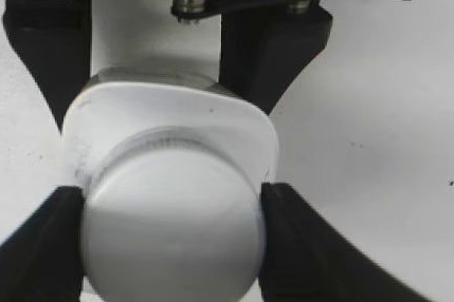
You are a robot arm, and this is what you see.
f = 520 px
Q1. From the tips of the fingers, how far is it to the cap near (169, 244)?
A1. The cap near (169, 244) lies roughly 2.2 cm from the fingertips.

